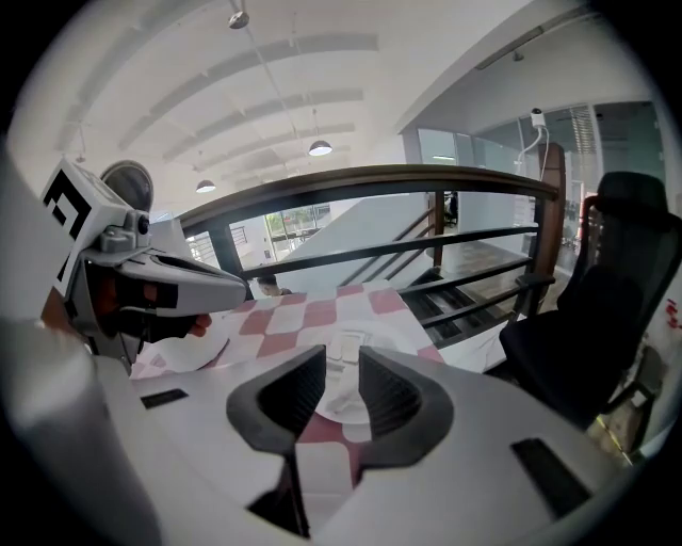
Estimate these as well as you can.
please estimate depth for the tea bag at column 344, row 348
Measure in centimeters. 19.4cm
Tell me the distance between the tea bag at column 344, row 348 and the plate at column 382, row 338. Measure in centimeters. 5.4cm
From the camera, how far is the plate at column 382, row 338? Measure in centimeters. 20.7cm
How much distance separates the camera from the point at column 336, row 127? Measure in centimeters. 389.6cm
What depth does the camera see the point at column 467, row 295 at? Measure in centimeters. 138.8cm
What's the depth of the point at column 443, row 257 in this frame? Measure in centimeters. 233.3cm
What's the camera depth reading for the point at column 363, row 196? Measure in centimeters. 40.3cm
